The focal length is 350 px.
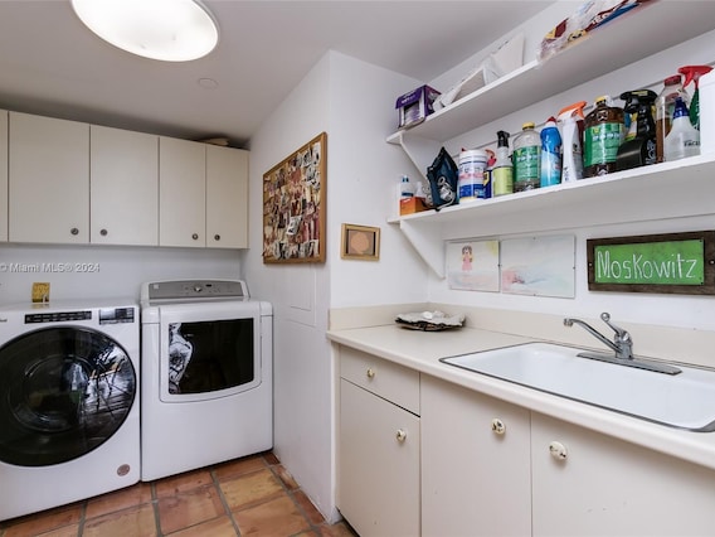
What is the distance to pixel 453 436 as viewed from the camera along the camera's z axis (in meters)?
1.09

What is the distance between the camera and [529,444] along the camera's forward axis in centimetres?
90

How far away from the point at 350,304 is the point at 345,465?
28.5 inches

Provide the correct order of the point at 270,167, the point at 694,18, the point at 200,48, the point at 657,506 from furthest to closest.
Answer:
the point at 270,167 → the point at 200,48 → the point at 694,18 → the point at 657,506

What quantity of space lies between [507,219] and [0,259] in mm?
3000

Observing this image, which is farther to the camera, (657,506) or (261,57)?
(261,57)

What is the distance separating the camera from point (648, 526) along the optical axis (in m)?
0.71

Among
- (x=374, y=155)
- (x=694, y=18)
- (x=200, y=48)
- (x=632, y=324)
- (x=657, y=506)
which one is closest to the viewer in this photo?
(x=657, y=506)

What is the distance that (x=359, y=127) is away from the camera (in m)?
1.73

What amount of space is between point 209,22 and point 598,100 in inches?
55.0

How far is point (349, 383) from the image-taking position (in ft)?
5.12

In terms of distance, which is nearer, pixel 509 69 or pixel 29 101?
pixel 509 69

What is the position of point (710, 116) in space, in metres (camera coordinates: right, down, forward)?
(0.83, -0.36, 0.86)

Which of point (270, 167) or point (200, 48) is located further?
point (270, 167)

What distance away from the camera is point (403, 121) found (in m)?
1.68

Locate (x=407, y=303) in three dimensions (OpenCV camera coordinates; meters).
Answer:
(0.26, 0.18, 1.89)

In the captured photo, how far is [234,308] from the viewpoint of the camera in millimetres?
2102

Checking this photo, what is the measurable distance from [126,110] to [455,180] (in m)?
2.10

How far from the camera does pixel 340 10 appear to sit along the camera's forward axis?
1.39 metres

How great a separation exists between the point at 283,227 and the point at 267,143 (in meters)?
0.69

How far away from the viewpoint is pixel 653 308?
1.19m

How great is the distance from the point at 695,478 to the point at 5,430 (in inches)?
96.5

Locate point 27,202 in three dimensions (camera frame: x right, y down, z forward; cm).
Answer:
(-196, -39, 198)
